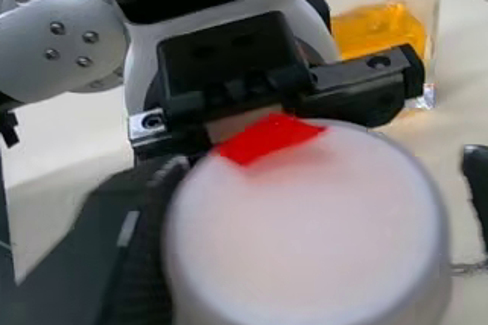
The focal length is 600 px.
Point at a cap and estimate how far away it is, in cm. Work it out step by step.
Location: (307, 249)
Edge pixels: (175, 305), (447, 262)
Span in the image = sqrt((447 - 175)**2 + (305 - 262)**2) = 275 px
Physical span ~ 3.7 cm
Depth = focal length * physical span / span in the image = 600 * 3.7 / 275 = 8.1 cm
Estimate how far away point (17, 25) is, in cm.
20.0
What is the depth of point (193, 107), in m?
0.14
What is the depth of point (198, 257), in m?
0.08
